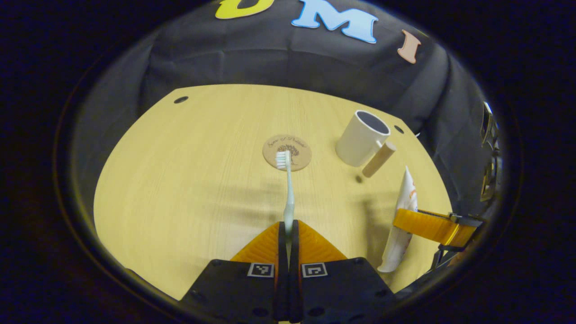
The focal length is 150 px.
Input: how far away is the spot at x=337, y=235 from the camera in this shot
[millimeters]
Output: approx. 190 millimeters
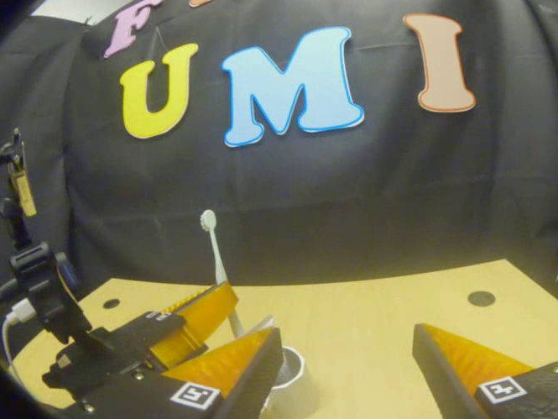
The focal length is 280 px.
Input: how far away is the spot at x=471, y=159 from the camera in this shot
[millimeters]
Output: approx. 481 millimeters
